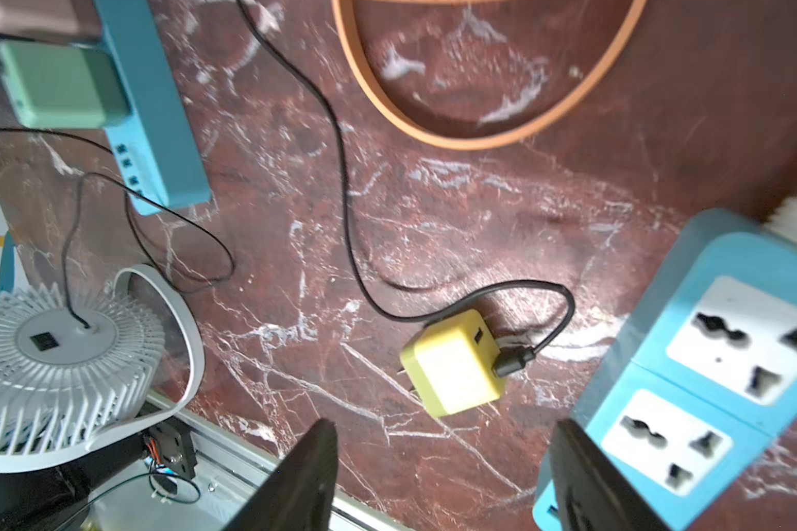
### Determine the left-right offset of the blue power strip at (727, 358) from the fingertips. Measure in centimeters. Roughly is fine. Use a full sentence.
I need to move sideways to line up with the blue power strip at (727, 358), and the move is 10 centimeters right.

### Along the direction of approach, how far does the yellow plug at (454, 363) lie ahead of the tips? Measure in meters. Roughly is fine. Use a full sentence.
Along the tool axis, the yellow plug at (454, 363) sits beyond the tool tip by 0.07 meters.

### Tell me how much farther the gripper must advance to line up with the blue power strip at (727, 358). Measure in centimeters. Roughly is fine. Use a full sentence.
The fingertips would draw even with the blue power strip at (727, 358) after a forward move of 3 centimeters.

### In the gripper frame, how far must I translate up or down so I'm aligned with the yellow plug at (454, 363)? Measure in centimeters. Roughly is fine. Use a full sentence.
The TCP, moving up or down in the tool frame to center on the yellow plug at (454, 363), needs to go 4 centimeters down.

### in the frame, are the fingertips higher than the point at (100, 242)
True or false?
False.

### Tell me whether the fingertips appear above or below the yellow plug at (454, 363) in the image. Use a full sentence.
In the image, the fingertips are below the yellow plug at (454, 363).

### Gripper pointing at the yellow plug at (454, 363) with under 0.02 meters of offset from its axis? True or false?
false

